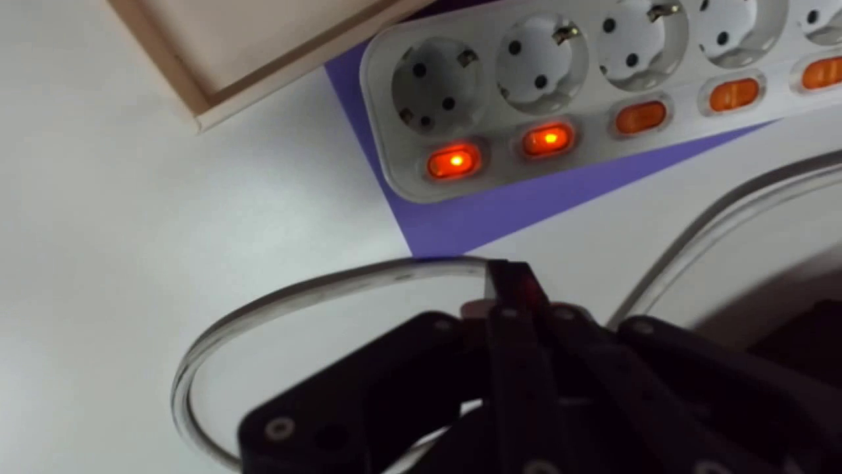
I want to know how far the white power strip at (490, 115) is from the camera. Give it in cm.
20.0 centimeters
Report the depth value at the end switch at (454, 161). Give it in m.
0.205 meters
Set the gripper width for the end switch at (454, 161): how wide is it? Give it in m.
0.014 meters
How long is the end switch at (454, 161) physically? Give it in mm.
24 millimeters
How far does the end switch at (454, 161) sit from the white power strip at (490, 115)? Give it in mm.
24 millimeters
